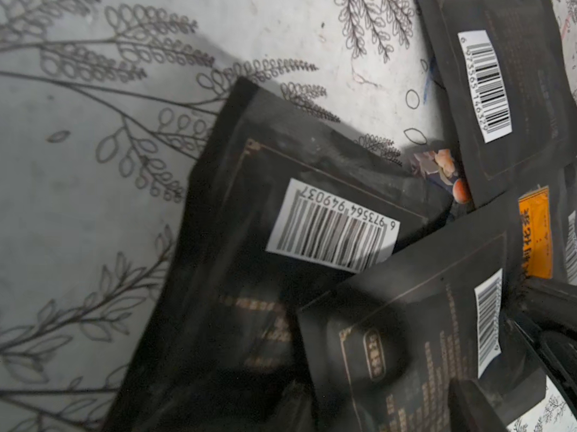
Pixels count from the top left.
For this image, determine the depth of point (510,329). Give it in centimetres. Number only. 12.5
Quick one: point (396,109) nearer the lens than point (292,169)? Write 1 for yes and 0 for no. 0
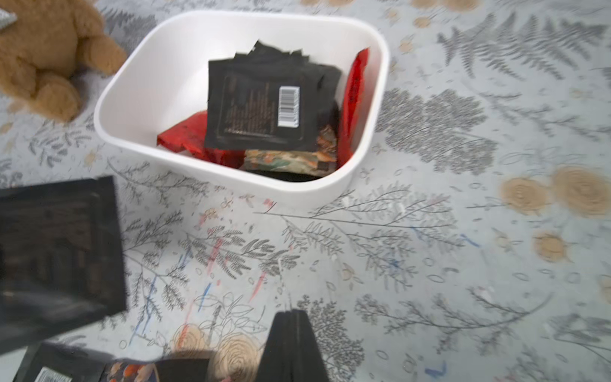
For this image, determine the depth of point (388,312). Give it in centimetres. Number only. 18.7
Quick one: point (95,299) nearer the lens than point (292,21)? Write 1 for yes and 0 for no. 1
